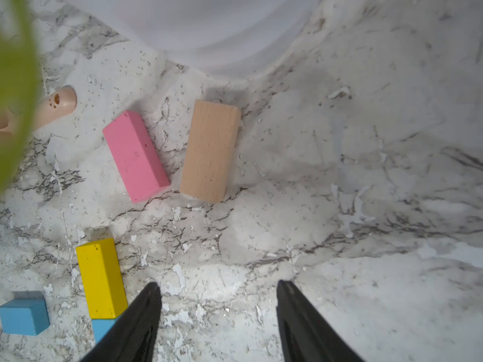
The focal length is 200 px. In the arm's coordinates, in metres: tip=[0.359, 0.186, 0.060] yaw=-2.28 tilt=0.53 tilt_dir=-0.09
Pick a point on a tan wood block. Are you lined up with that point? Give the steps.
Tan wood block: pixel (210, 150)
Spot straight below the gripper: (239, 253)
Error right in the image ≈ -0.017 m
Error up in the image ≈ 0.067 m
Image right, in the arm's axes = (cos(yaw), sin(yaw)) = (cos(-2.28), sin(-2.28)) = (-0.651, -0.759)
Image up, in the arm's axes = (-sin(yaw), cos(yaw)) = (0.759, -0.651)
Move = error right * image right + error up * image up = -0.017 * (-0.651, -0.759) + 0.067 * (0.759, -0.651) = (0.062, -0.031) m
Goal = tip + move = (0.359, 0.186) + (0.062, -0.031) = (0.421, 0.155) m
Distance to move = sqrt(0.062^2 + (-0.031)^2) = 0.069 m
Lined up (within 0.02 m)? 0.069 >= 0.02, so no
